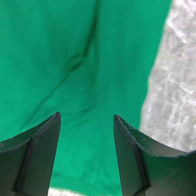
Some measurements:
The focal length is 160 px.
1. Estimate the distance between the camera and the green cloth @ (x=81, y=61). Use cm.
21.0
2. Looking at this photo, would you say the spot at (x=180, y=108) is nearer to the camera than the spot at (x=7, y=47)? Answer yes or no.
no
3. Estimate how far from the lens the spot at (x=178, y=119) is. Use cm.
26.3
